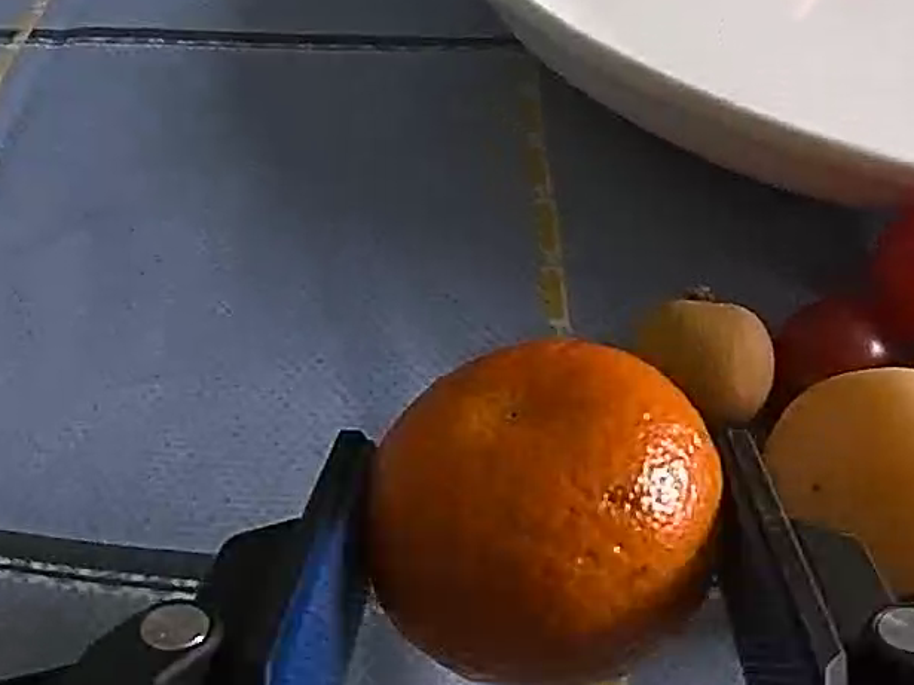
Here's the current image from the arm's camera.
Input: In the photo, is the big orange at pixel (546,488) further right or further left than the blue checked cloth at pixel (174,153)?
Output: right
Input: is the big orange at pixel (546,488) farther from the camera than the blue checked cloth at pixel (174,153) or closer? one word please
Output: closer
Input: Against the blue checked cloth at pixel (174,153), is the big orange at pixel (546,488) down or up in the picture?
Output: down
